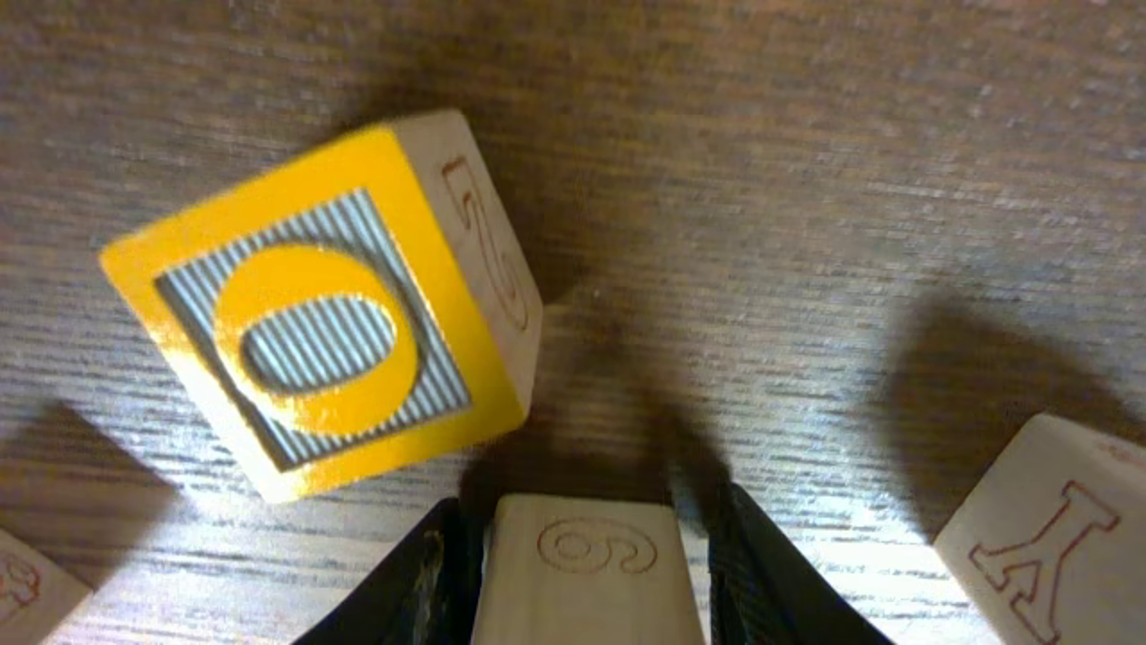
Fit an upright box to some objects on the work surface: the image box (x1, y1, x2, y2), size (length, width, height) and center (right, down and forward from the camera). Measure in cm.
yellow letter block: [100, 111, 541, 502], [3.1, 2.9, 3.1], [-2.2, -0.4, 6.8] cm

